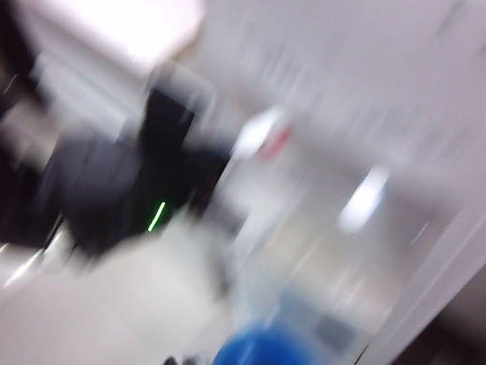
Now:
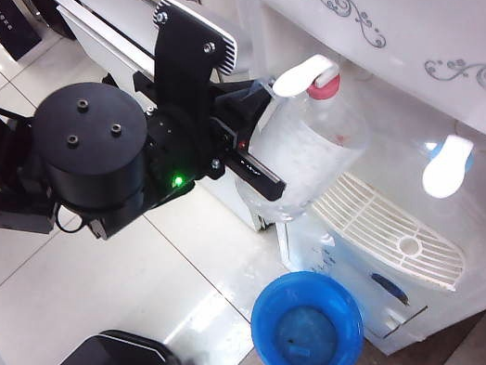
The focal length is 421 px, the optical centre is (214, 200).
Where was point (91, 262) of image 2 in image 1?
[40, 335]
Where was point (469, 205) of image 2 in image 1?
[391, 241]
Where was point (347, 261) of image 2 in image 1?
[297, 311]
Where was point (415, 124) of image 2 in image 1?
[344, 175]
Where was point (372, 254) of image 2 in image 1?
[319, 292]
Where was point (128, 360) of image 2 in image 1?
out of view
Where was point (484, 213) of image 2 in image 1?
[403, 247]
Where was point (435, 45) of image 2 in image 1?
[352, 108]
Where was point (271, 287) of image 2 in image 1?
[227, 348]
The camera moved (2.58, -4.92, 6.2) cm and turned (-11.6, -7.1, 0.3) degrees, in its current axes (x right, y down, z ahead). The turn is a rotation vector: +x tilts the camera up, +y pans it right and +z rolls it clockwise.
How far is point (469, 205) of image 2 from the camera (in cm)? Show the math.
In image 1: (391, 241)
Lens distortion: small
With the camera's turn undone = (391, 241) rotated by (11.6, 7.1, -0.3) degrees = (456, 154)
Parallax in y = 154 − 205 = -51 px
Pixels from centre = 154 − 200 = -46 px
Depth = (focal length × move down − pixels from centre × move ahead) ÷ parallax = (421 × (-4.92) − (-46) × 6.2) ÷ (-51) = (-2071.32 − (-285.2)) ÷ (-51) = -1786.12 ÷ (-51) = 35.0 cm
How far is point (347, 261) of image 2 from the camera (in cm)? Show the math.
In image 1: (297, 311)
Lens distortion: small
With the camera's turn undone = (297, 311) rotated by (11.6, 7.1, -0.3) degrees = (350, 225)
Parallax in y = 225 − 261 = -36 px
Pixels from centre = 225 − 200 = 25 px
Depth = (focal length × move down − pixels from centre × move ahead) ÷ parallax = (421 × (-4.92) − 25 × 6.2) ÷ (-36) = (-2071.32 − 155) ÷ (-36) = -2226.32 ÷ (-36) = 61.8 cm
